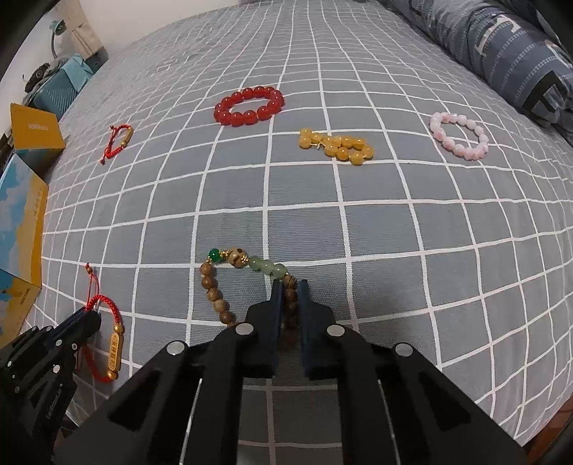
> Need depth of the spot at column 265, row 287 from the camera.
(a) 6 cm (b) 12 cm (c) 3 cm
b
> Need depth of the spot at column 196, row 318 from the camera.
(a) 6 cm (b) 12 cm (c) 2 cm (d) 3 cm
b
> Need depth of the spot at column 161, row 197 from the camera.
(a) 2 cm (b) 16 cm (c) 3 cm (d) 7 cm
b
